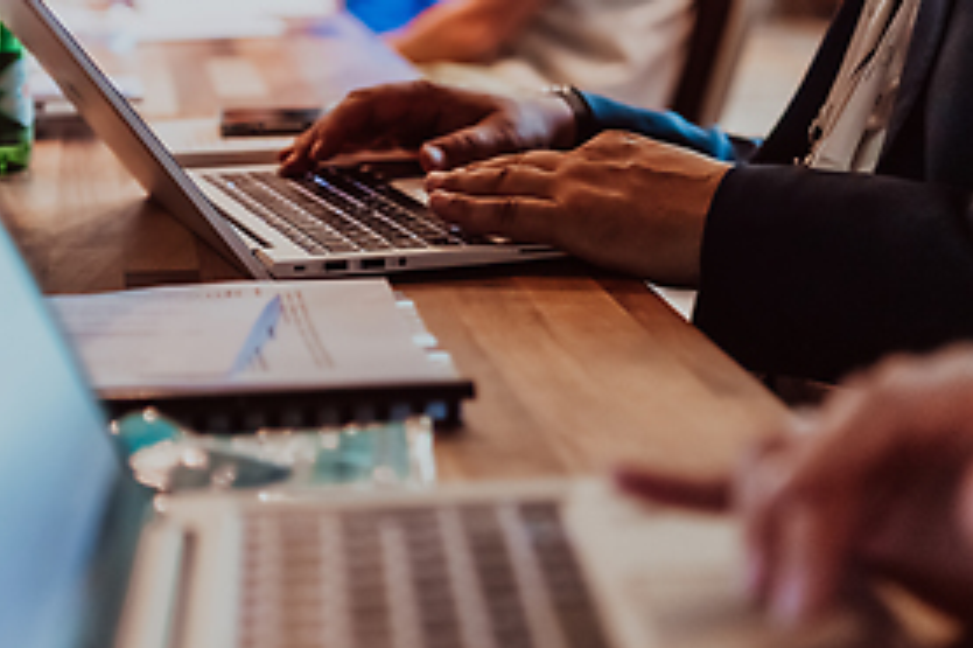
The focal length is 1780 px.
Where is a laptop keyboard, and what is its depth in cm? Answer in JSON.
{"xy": [337, 211], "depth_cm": 125.1}
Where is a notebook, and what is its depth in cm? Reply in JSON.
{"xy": [274, 369], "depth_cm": 90.9}
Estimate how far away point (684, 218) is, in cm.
113.3
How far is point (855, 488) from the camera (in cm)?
67.2
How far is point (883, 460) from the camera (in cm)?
67.6
